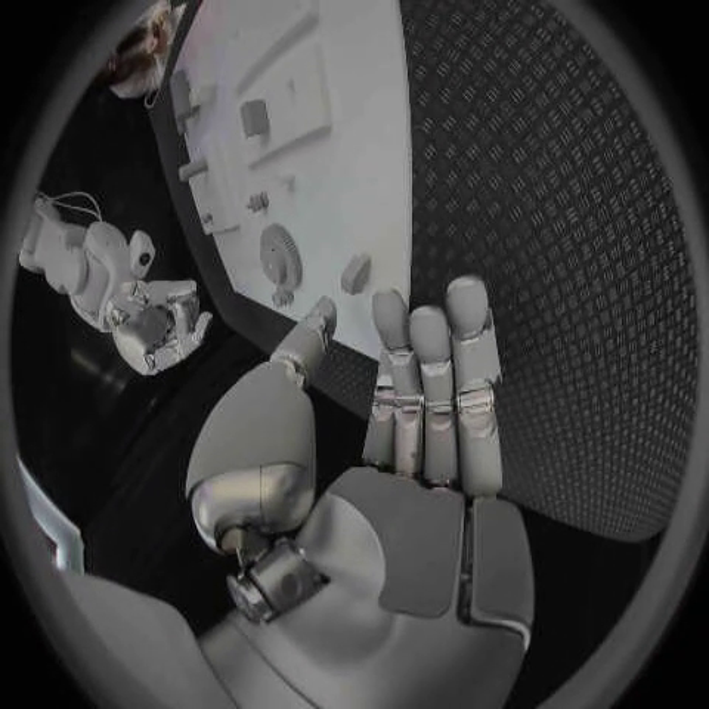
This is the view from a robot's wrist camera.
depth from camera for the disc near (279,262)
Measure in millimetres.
It's about 180 mm away.
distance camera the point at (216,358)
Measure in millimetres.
Its depth is about 1102 mm.
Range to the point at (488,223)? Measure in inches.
3.3 in or so.
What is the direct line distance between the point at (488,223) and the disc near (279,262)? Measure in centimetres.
I get 17.6 cm.
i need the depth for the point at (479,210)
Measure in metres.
Close to 0.084 m.
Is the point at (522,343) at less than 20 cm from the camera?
Yep.
